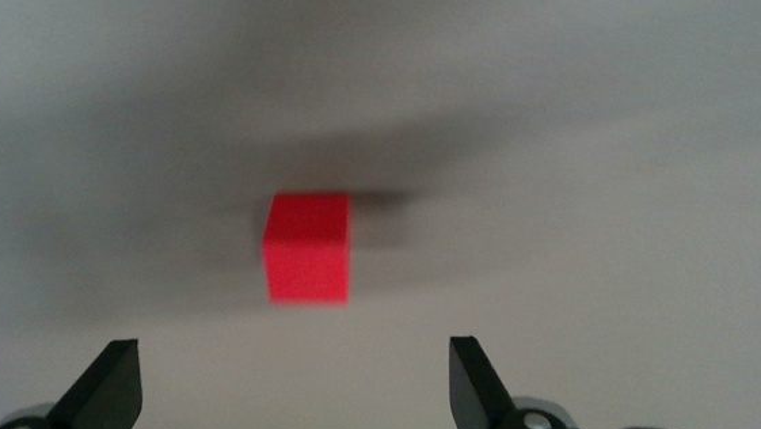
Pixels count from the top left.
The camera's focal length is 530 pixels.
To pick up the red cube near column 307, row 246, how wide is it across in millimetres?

37 millimetres wide.

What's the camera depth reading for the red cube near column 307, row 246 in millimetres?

I'd estimate 223 millimetres.

